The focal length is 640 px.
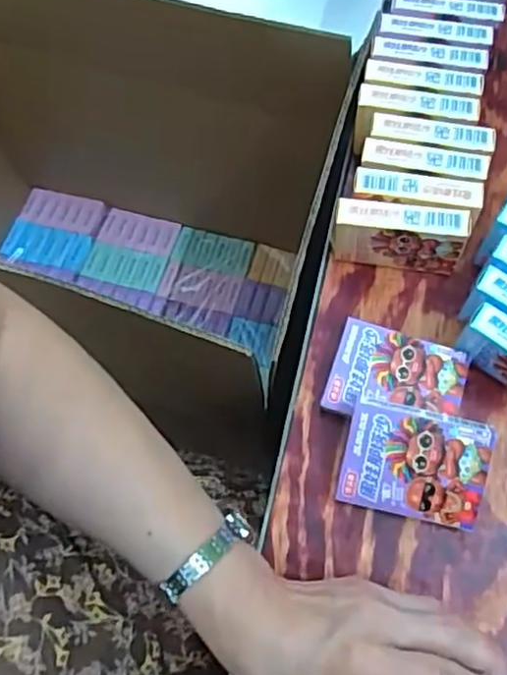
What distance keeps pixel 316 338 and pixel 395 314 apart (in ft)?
0.207

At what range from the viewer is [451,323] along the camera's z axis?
1.567 feet

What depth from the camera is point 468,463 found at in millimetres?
403

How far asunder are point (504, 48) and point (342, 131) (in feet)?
0.644

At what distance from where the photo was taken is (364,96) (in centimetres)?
46.7

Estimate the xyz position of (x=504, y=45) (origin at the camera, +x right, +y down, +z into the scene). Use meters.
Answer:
(0.233, -0.272, 0.545)

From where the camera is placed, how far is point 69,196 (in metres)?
1.150

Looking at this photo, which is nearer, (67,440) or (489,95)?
(67,440)

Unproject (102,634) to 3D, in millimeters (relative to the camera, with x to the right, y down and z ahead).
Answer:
(-86, 174, 421)

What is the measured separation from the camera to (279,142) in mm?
802

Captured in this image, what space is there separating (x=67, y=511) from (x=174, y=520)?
0.187 ft

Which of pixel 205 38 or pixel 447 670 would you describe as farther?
pixel 205 38

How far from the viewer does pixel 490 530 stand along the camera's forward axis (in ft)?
1.403

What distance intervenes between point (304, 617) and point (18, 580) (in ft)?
0.523

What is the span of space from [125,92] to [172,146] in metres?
0.136

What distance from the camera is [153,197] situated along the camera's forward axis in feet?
3.506

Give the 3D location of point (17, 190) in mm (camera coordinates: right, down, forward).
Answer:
(-399, -261, 1146)

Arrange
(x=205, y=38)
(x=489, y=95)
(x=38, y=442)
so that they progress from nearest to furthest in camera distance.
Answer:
1. (x=38, y=442)
2. (x=489, y=95)
3. (x=205, y=38)

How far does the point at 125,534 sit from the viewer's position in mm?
356

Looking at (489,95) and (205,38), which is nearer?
(489,95)

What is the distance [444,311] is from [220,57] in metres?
0.381

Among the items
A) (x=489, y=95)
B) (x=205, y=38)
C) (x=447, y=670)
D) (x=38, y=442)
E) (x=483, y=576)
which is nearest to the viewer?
(x=447, y=670)

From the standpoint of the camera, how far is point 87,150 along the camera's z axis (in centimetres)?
98.3
